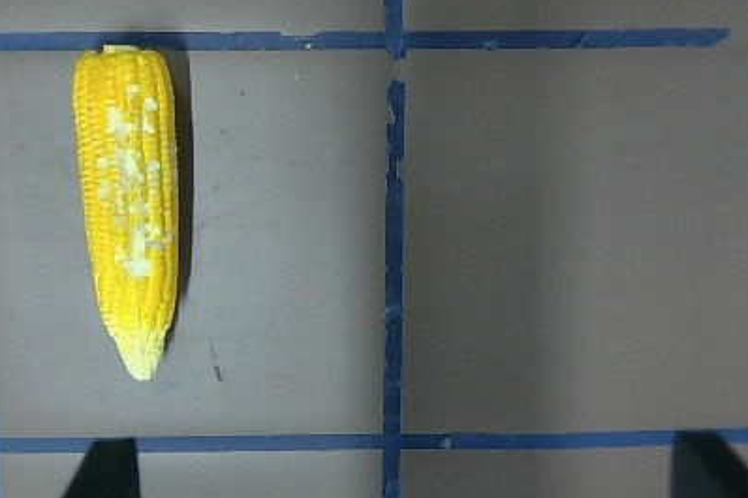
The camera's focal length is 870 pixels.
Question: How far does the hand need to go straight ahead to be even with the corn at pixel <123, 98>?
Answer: roughly 28.0 cm

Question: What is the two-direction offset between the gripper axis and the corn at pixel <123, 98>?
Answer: 11.8 cm to the left and 4.9 cm up

